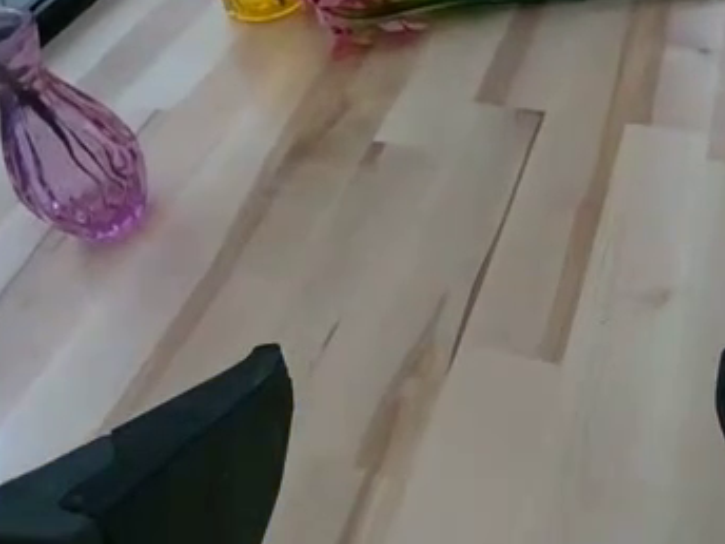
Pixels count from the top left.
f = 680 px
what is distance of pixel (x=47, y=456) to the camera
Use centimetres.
~29.4 centimetres
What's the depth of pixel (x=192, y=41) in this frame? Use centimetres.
~47.6 centimetres
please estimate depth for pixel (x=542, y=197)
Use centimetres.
~33.0 centimetres
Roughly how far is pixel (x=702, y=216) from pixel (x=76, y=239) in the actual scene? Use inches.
~12.4 inches
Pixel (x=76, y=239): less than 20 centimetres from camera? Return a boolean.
false
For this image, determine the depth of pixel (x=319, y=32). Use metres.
~0.455 metres
